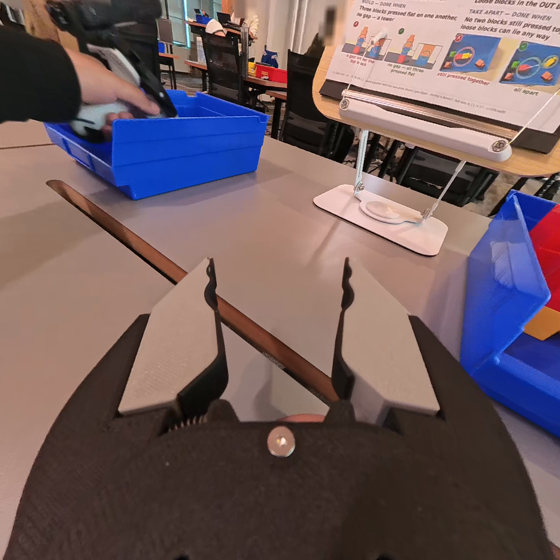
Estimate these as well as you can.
distance pixel column 529, row 91 and pixel column 285, row 161
(1) 43 cm (2) 156 cm (3) 82 cm (4) 296 cm

(1) 43 cm

Give the range difference of pixel column 291, row 61 relative to pixel column 229, row 308.
(1) 84 cm (2) 158 cm

(2) 158 cm

How far away from the viewer does pixel column 164, row 507 sit?
(1) 8 cm (2) 4 cm

(2) 4 cm

